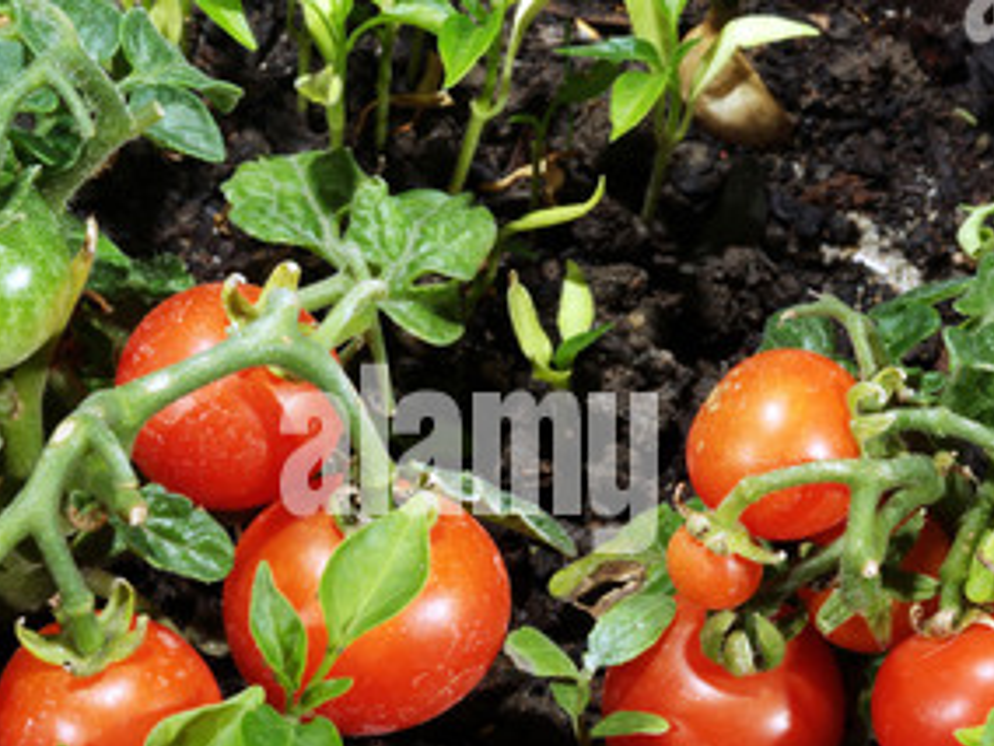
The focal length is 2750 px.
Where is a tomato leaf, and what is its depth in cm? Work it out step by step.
Location: (369, 232)
Opposite edges: (236, 173), (470, 278)
Size in the image = √((470 - 236)² + (278 - 173)²) = 256 px
True size ≈ 3.6 cm
Distance = focal length × true size / size in the image = 2750 × 3.6 / 256 = 38.7 cm
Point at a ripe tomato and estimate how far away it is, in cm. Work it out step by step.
Location: (400, 642)
Opposite edges: (225, 593), (502, 639)
Size in the image = √((502 - 225)² + (639 - 593)²) = 281 px
True size ≈ 3.6 cm
Distance = focal length × true size / size in the image = 2750 × 3.6 / 281 = 35.2 cm
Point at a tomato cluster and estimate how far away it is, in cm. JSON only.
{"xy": [162, 677], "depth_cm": 34.5}
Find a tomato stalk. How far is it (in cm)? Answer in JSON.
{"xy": [117, 478], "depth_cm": 32.8}
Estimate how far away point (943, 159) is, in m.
0.45
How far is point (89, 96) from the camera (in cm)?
35.4
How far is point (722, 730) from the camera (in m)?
0.38
